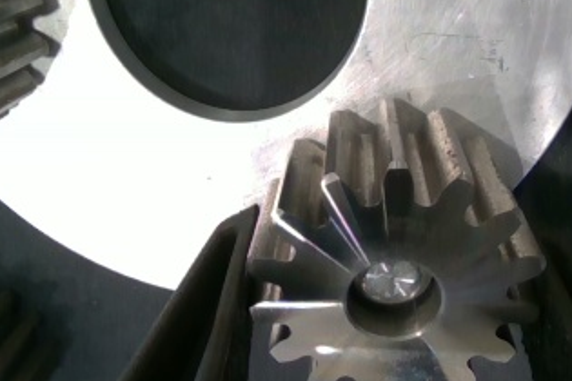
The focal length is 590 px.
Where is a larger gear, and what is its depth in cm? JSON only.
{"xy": [396, 251], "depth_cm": 9.5}
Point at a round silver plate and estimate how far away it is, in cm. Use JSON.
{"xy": [113, 167], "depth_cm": 12.0}
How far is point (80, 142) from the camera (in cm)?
11.8
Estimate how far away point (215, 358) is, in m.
0.083
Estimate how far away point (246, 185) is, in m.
0.120
